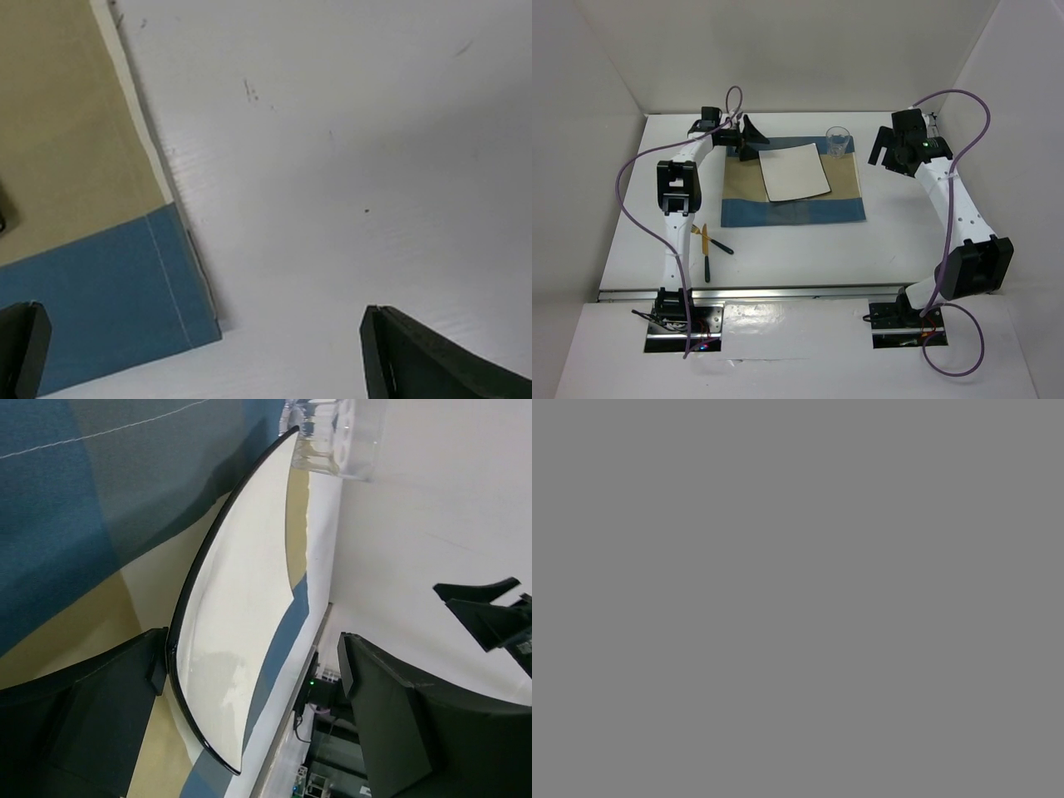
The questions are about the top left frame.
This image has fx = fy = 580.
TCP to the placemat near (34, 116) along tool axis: 20.2 centimeters.
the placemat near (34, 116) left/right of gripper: Left.
